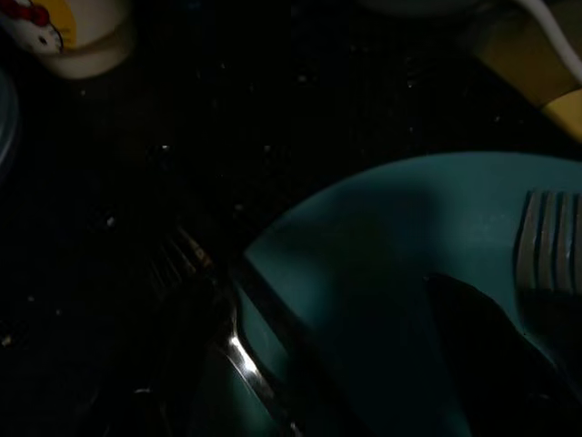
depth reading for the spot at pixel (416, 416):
10cm
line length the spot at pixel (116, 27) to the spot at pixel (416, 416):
26cm
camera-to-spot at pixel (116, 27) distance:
23cm
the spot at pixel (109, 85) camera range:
24cm
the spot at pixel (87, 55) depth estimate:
23cm
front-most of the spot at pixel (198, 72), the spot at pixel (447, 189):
The spot at pixel (447, 189)
